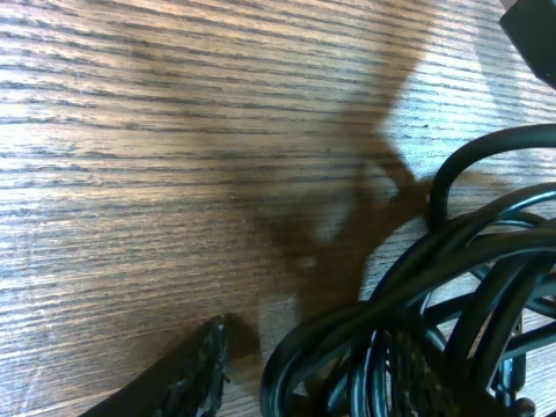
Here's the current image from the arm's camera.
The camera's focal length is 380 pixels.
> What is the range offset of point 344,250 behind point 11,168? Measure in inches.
1.3 inches
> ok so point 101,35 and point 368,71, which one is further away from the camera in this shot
point 368,71
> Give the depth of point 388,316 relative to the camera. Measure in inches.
3.7 inches
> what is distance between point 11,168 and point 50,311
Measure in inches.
1.2 inches
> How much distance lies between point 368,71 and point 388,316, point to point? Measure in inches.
2.6 inches
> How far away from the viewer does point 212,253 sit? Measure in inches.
3.7 inches
